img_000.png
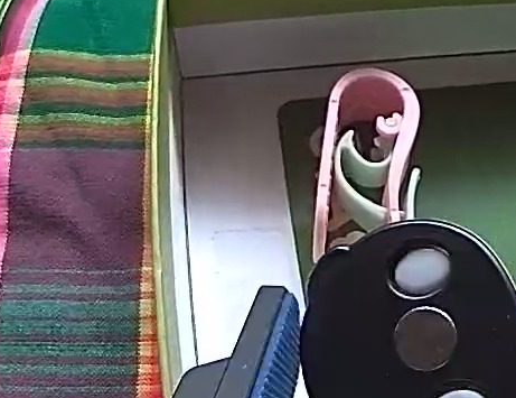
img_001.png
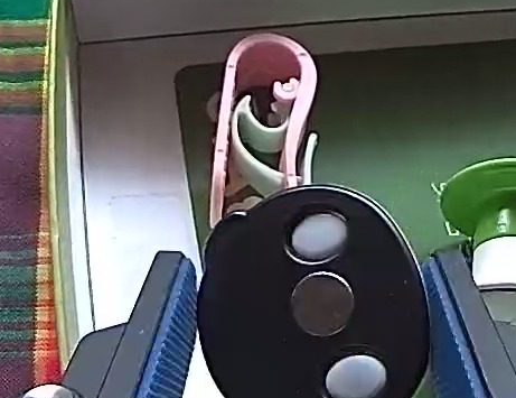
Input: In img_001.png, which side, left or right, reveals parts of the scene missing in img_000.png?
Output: right
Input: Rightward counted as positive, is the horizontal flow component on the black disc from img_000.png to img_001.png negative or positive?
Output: negative
